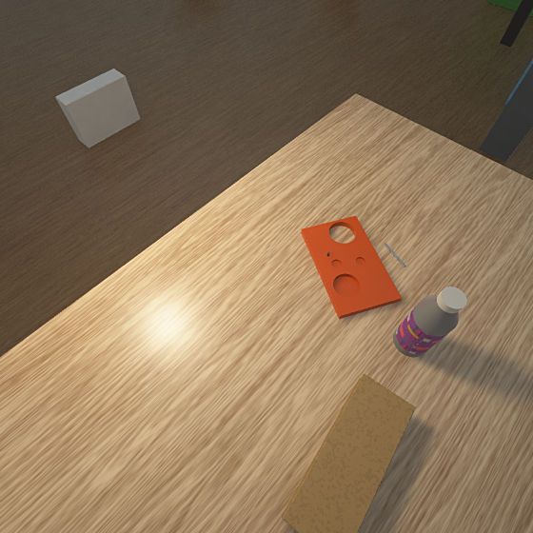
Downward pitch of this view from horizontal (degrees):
59
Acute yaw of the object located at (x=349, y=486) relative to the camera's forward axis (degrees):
36
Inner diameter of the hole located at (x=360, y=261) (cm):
1.7
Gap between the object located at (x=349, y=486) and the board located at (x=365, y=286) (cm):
9.9
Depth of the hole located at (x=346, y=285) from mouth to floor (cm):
0.9
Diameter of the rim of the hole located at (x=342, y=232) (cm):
5.0
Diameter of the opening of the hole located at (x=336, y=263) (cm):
1.8
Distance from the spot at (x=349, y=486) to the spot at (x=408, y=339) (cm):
20.8
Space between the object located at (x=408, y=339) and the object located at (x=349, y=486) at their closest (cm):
7.5
